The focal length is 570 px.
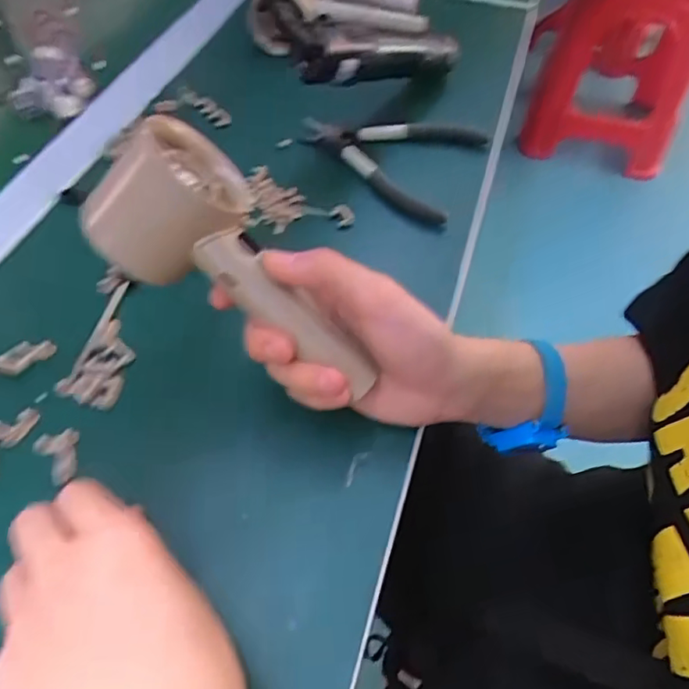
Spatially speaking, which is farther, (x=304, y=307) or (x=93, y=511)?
(x=304, y=307)

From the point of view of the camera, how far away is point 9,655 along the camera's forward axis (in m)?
0.198

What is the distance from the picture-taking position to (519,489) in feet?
1.595

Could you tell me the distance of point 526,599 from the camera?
18.40 inches

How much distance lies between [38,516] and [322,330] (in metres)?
0.148

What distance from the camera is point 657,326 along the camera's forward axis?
41.1 cm

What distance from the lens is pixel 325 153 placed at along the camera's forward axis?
44.8 centimetres

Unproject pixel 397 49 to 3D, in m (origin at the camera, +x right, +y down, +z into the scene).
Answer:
(0.042, -0.235, 0.452)

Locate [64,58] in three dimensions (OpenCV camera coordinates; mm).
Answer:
(-239, -245, 485)

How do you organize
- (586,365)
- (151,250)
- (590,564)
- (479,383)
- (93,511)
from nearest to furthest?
1. (93,511)
2. (151,250)
3. (479,383)
4. (586,365)
5. (590,564)

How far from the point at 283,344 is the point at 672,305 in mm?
296

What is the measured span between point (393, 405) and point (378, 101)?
1.032 feet

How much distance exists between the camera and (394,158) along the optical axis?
1.529 ft

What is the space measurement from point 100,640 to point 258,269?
16.0 centimetres

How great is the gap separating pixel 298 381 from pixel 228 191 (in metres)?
0.099

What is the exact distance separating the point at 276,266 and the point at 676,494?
0.747 feet

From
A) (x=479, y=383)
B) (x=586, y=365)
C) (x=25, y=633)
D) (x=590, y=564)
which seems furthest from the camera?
(x=590, y=564)

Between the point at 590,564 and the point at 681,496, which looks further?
the point at 590,564

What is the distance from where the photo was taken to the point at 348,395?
27.6 cm

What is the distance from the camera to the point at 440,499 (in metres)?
0.478

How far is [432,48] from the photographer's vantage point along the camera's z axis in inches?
19.21

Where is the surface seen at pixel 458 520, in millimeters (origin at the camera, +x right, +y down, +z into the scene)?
(97, 149, 480)

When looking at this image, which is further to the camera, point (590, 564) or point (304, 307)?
point (590, 564)
